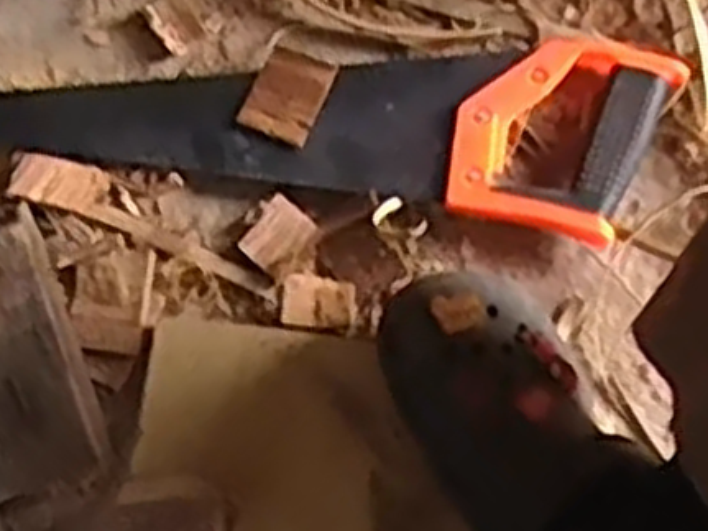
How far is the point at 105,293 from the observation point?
70.0 cm

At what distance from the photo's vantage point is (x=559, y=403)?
25.22 inches

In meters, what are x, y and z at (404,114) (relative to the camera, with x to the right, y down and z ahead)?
(0.030, -0.091, 0.738)

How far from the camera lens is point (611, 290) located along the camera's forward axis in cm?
73.7

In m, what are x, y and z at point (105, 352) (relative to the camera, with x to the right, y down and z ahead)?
(-0.145, 0.051, 0.693)

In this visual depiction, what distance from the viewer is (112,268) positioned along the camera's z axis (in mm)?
703

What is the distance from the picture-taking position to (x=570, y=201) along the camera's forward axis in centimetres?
70.9

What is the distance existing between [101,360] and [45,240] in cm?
7.9

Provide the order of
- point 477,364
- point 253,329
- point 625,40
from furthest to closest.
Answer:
1. point 625,40
2. point 253,329
3. point 477,364

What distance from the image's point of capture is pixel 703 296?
0.573 meters

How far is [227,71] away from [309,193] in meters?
0.101

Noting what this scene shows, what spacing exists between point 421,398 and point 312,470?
81 mm

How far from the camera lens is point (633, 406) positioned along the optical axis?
2.371ft

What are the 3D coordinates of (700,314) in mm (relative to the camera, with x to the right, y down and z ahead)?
(162, 23, 573)

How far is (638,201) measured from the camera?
29.49 inches

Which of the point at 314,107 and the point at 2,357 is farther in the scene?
the point at 314,107

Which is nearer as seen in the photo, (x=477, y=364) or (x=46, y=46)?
(x=477, y=364)

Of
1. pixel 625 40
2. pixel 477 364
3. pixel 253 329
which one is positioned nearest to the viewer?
pixel 477 364

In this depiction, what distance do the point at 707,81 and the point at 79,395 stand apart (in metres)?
0.423

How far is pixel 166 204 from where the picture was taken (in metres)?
0.724

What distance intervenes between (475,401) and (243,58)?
27.1 cm

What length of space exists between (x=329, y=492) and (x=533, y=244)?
7.73 inches
